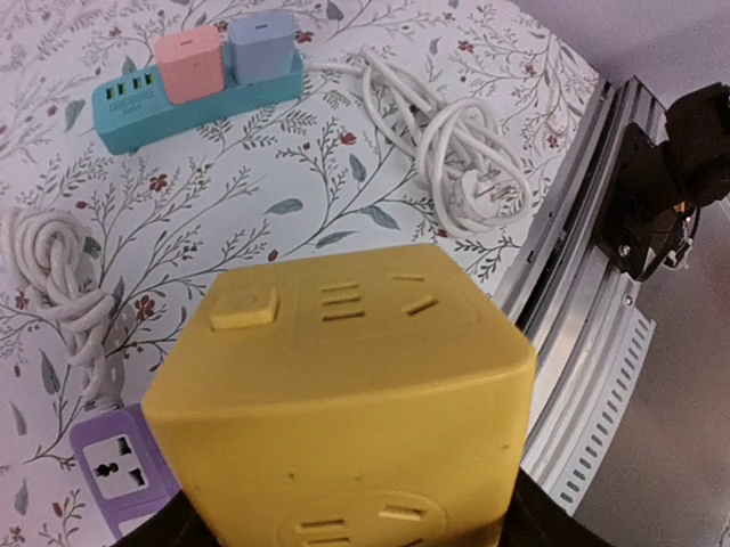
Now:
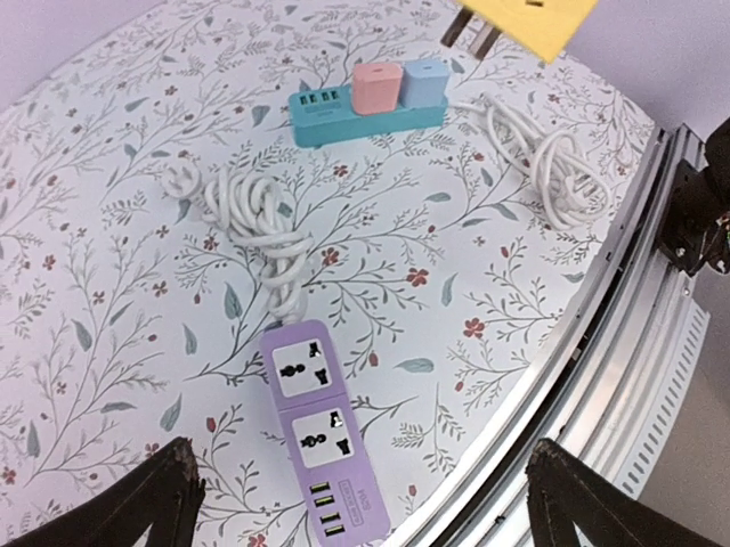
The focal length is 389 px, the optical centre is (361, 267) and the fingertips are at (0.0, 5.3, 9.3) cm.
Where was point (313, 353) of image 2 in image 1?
[123, 451]
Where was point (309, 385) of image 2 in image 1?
[126, 487]
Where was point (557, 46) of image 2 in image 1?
out of view
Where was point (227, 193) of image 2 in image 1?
[11, 246]
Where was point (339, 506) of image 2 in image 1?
out of view
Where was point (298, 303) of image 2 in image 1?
[106, 381]
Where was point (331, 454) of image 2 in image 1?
out of view
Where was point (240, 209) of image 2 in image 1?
[27, 266]
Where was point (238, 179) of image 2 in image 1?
[25, 225]
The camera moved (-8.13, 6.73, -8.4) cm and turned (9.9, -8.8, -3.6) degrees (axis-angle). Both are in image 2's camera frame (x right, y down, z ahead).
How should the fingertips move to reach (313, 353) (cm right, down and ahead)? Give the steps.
In image 1: (123, 451)
Lens distortion: too large to triangulate
Depth by eye ~ 25.7 cm
Right of the camera ~ -3.3 cm
Down from the camera ~ 5.8 cm
Offset = (right, down, depth) - fingertips = (-3.3, 5.8, 25.7) - (0.0, 5.3, 9.3) = (-3.3, 0.5, 16.4) cm
Between the fingers? no
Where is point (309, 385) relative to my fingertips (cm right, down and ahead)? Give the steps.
In image 1: (126, 487)
Lens distortion: too large to triangulate
Depth by eye ~ 24.8 cm
Right of the camera ~ -3.5 cm
Down from the camera ~ 7.8 cm
Offset = (right, down, depth) - fingertips = (-3.5, 7.8, 24.8) - (0.0, 5.3, 9.3) = (-3.5, 2.5, 15.5) cm
Between the fingers? no
